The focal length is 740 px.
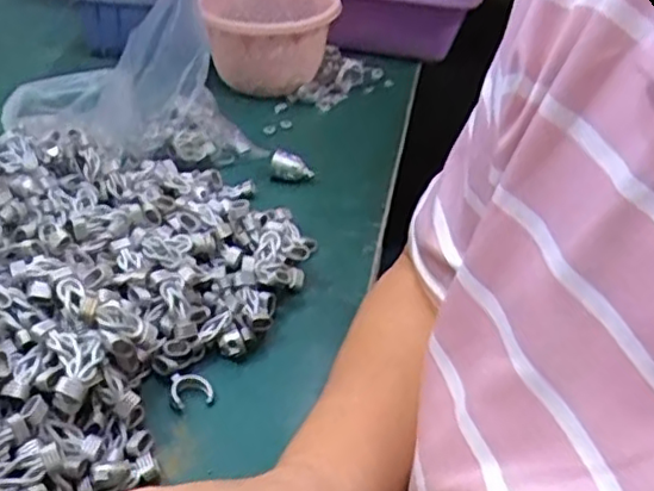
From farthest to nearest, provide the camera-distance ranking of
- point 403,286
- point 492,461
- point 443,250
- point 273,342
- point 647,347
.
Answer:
point 273,342 → point 403,286 → point 443,250 → point 492,461 → point 647,347

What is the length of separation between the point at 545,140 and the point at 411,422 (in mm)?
122

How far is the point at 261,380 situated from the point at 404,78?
47.0 centimetres

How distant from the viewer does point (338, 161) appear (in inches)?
26.11

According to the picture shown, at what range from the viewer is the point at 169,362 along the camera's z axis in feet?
1.440

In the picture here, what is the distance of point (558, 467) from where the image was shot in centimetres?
21.7

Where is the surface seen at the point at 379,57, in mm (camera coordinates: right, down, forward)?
(57, -208, 837)

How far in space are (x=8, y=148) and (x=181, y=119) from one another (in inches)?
6.22

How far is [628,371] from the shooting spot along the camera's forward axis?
0.675ft

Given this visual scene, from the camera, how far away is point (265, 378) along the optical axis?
44.7 centimetres

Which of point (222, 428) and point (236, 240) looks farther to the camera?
point (236, 240)

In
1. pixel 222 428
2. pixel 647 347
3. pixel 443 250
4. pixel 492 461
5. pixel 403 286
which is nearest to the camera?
pixel 647 347

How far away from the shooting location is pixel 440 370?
27.3 centimetres

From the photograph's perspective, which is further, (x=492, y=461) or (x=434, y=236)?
(x=434, y=236)

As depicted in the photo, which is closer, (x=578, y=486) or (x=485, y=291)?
(x=578, y=486)

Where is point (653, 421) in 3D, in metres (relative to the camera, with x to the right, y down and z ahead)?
(0.085, 0.046, 0.196)

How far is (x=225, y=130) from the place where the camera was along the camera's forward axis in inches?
26.15

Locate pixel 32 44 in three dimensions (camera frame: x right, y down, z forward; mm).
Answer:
(-339, -231, 840)

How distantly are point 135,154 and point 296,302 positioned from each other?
198mm

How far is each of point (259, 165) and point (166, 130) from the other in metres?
0.088

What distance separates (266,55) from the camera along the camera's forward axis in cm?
72.7

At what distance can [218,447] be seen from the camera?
0.400 metres

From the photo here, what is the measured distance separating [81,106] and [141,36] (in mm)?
117
